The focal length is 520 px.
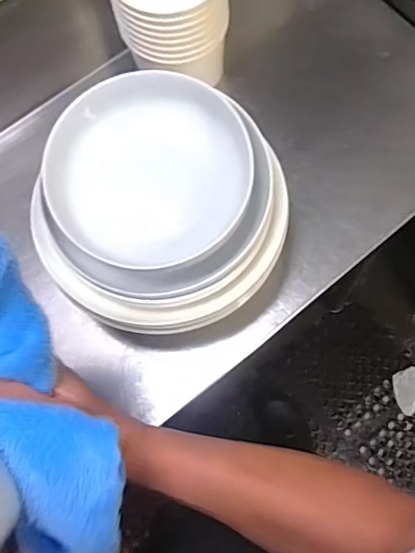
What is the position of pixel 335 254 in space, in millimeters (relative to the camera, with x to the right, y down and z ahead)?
(148, -25, 590)

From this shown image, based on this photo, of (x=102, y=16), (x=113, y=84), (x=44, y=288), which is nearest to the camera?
(x=113, y=84)

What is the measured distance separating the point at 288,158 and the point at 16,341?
0.410 m

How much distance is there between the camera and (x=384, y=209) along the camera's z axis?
59.7 cm

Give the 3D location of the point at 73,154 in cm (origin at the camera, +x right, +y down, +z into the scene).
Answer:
(-12.5, -11.5, 50.9)

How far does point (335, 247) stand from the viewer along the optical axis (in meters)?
0.592

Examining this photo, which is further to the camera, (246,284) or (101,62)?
(101,62)

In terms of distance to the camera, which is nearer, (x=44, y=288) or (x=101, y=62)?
(x=44, y=288)

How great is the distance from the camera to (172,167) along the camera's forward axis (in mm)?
530

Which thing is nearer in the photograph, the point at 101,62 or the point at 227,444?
the point at 227,444

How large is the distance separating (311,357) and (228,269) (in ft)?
2.962

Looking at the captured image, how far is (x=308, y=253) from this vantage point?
59.3cm

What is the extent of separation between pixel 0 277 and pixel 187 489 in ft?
0.630

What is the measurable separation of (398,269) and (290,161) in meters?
0.877

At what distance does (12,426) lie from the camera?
28.9 cm

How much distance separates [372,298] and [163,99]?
1.078m

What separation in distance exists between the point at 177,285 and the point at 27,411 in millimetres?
243

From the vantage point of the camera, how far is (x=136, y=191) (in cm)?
52.9

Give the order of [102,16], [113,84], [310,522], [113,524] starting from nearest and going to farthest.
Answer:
[113,524], [310,522], [113,84], [102,16]

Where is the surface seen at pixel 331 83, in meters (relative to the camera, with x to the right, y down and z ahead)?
(0.150, -0.230, 0.624)

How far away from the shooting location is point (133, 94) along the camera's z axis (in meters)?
0.509

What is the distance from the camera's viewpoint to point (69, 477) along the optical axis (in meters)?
0.294

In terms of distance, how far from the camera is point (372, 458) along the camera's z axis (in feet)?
4.243
